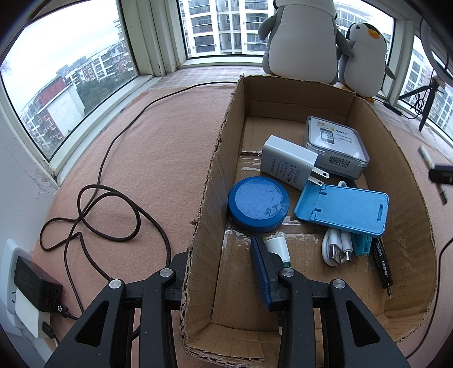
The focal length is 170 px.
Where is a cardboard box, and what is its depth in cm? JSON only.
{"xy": [227, 326], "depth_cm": 9.7}
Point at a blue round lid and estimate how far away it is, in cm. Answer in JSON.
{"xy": [258, 202], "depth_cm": 13.5}
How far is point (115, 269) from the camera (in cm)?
12.6
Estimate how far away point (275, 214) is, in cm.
12.8
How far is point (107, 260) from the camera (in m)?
0.13
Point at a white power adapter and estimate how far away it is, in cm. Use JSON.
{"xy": [286, 161], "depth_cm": 13.9}
